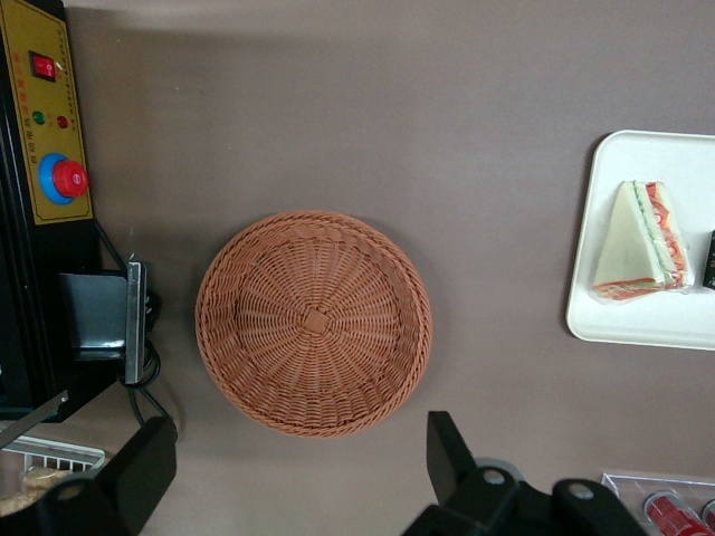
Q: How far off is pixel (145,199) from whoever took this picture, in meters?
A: 0.564 meters
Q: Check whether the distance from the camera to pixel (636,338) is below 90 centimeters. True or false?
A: true
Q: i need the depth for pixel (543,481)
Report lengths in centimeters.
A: 62.8 centimeters
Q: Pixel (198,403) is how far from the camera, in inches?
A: 24.6 inches
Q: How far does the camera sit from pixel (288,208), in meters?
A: 0.558 meters
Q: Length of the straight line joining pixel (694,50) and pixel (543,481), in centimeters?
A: 58.8 centimeters
